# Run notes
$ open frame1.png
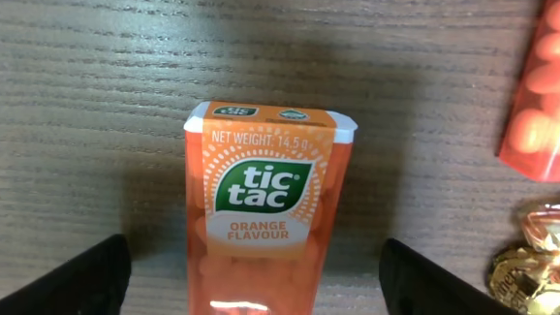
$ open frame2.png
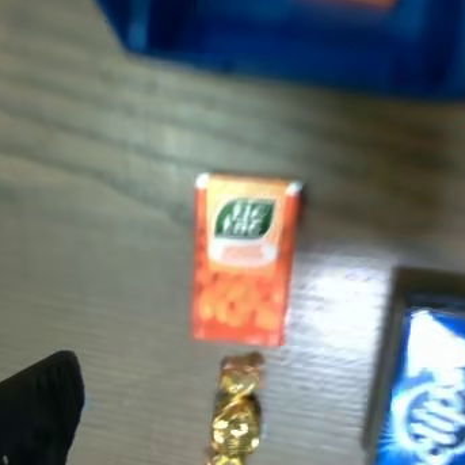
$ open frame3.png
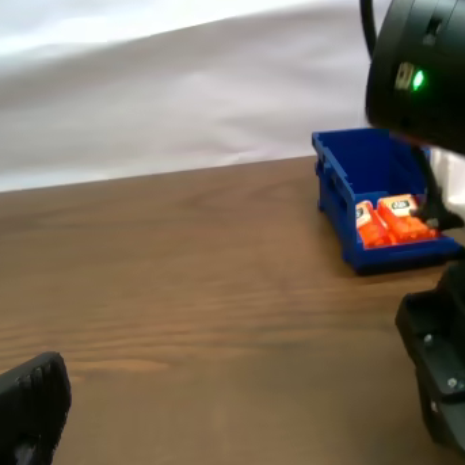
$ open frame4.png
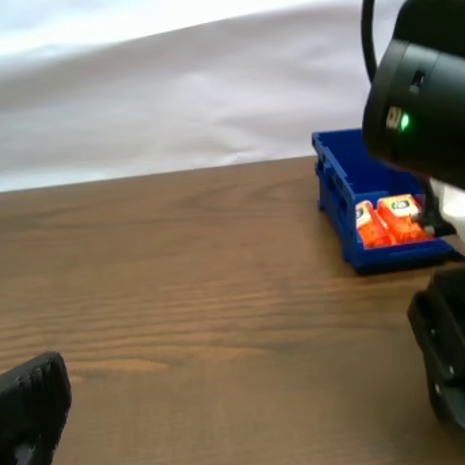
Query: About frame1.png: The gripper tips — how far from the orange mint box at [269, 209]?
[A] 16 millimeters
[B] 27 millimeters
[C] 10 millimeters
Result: [B]
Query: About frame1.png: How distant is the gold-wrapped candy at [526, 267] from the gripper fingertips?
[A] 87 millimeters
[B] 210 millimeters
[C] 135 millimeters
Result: [A]
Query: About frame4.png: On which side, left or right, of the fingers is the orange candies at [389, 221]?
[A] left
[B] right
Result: [B]
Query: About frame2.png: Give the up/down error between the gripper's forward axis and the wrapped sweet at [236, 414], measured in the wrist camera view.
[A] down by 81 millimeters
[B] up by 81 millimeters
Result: [A]
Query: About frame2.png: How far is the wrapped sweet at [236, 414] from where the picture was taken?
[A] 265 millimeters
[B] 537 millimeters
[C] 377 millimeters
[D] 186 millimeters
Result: [D]
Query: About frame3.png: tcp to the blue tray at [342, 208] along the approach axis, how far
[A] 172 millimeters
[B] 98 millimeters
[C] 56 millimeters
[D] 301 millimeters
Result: [D]
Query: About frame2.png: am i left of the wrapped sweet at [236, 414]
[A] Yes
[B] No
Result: [B]
